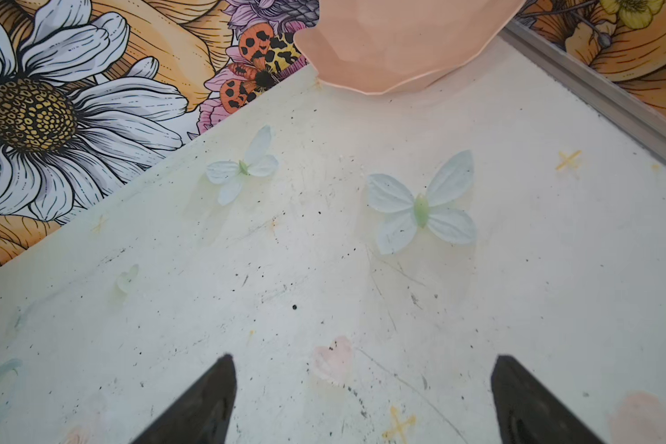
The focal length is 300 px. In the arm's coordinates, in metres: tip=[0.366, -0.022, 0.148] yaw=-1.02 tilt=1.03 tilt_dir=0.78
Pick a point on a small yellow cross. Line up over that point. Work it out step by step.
Small yellow cross: at (398, 430)
Spot straight below the gripper: (434, 379)
Gap right in the image ≈ -0.028 m
Gap up in the image ≈ -0.028 m
Image right, in the arm's axes = (cos(yaw), sin(yaw)) = (cos(-1.02), sin(-1.02)) = (0.523, -0.852)
Image up, in the arm's axes = (-sin(yaw), cos(yaw)) = (0.852, 0.523)
Move = gap right × image right + gap up × image up = -0.028 × (0.523, -0.852) + (-0.028) × (0.852, 0.523) = (-0.038, 0.009) m
Goal = tip + move = (0.366, -0.022) + (-0.038, 0.009) = (0.328, -0.013) m
Length of the move = √((-0.038)² + 0.009²) = 0.039 m
Lined up to begin with (within 0.02 m)? 0.039 ≥ 0.02, so no
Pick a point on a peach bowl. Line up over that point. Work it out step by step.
Peach bowl: at (410, 18)
Spot straight below the gripper: (434, 379)
Gap right in the image ≈ 0.018 m (measured in the arm's xy plane; from this camera angle, the point appears left of the landing spot)
Gap up in the image ≈ 0.379 m
Image right, in the arm's axes = (cos(yaw), sin(yaw)) = (cos(-1.02), sin(-1.02)) = (0.523, -0.852)
Image up, in the arm's axes = (-sin(yaw), cos(yaw)) = (0.852, 0.523)
Move = gap right × image right + gap up × image up = 0.018 × (0.523, -0.852) + 0.379 × (0.852, 0.523) = (0.332, 0.183) m
Goal = tip + move = (0.366, -0.022) + (0.332, 0.183) = (0.698, 0.161) m
Length of the move = √(0.332² + 0.183²) = 0.379 m
Lined up to begin with (within 0.02 m)? 0.379 ≥ 0.02, so no
